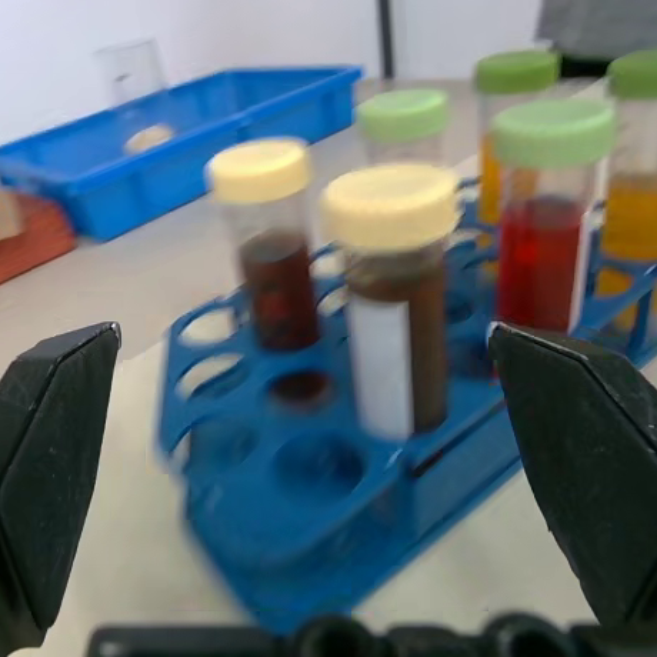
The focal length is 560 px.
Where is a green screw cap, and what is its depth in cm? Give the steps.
Pixel: (400, 114)
Opposite edges: (359, 121), (449, 110)
Size in the image = √((449 - 359)² + (121 - 110)²) = 91 px
Actual size ≈ 3.3 cm
Depth = focal length · actual size / size in the image = 560 · 3.3 / 91 = 20.3 cm
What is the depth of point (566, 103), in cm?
17.5
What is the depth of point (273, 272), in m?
0.197
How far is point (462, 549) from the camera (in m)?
0.175
